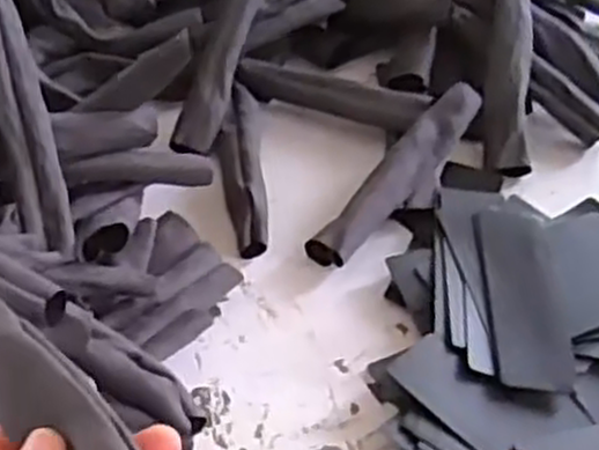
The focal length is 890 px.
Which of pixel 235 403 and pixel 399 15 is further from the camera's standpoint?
pixel 399 15

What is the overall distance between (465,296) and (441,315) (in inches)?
0.87

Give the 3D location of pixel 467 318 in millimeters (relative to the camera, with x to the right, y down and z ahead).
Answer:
(104, 59, 573)

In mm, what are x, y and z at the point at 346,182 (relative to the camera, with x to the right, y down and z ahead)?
(34, -32, 669)

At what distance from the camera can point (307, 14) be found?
2.483ft

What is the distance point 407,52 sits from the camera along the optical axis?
768 mm

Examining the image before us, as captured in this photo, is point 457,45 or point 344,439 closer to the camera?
point 344,439

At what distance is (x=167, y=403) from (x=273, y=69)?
1.180 ft

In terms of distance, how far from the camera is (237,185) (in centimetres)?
63.9

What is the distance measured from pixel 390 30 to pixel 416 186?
17.6cm

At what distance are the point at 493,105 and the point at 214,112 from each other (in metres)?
0.219

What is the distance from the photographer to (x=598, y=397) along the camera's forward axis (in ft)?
1.807

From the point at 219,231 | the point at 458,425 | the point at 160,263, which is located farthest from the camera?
the point at 219,231

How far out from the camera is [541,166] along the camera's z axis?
724mm

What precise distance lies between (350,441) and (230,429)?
2.76 inches

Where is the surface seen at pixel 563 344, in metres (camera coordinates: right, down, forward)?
(0.160, 0.073, 0.570)

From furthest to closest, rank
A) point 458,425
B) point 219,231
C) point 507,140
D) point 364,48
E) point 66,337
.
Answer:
point 364,48, point 507,140, point 219,231, point 458,425, point 66,337

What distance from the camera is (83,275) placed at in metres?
0.517

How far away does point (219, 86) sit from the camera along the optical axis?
70.7 centimetres

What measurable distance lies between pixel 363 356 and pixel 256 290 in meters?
0.087

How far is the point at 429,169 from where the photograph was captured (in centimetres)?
67.0

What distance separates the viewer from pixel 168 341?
0.523 m

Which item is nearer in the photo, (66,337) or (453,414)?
(66,337)
